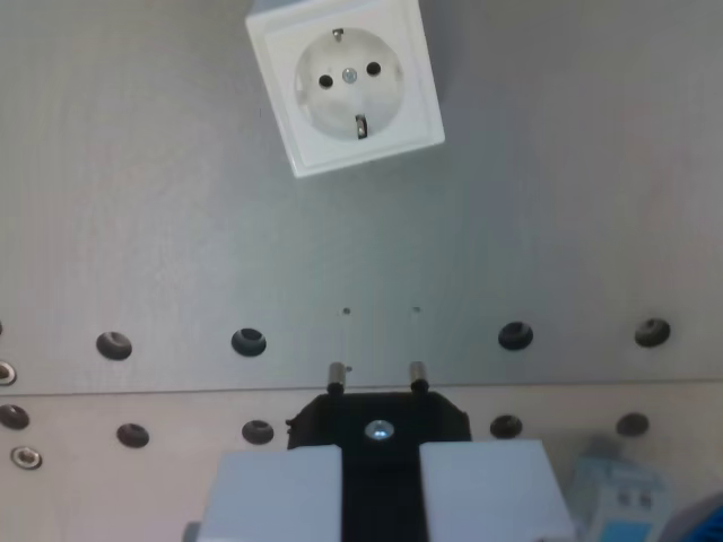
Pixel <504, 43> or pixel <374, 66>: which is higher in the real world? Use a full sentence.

The one that's higher is pixel <374, 66>.

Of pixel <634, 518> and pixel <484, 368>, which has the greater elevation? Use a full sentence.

Of pixel <634, 518> and pixel <484, 368>, pixel <634, 518> is higher.

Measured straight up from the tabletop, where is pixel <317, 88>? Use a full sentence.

Measured up from the tabletop, pixel <317, 88> is at 3.6 cm.

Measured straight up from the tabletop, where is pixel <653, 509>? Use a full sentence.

Measured up from the tabletop, pixel <653, 509> is at 4.0 cm.

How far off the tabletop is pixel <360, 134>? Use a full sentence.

Relative to the tabletop, the height of pixel <360, 134> is 4.9 cm.

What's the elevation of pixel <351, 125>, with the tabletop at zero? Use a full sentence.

Relative to the tabletop, the height of pixel <351, 125> is 4.0 cm.

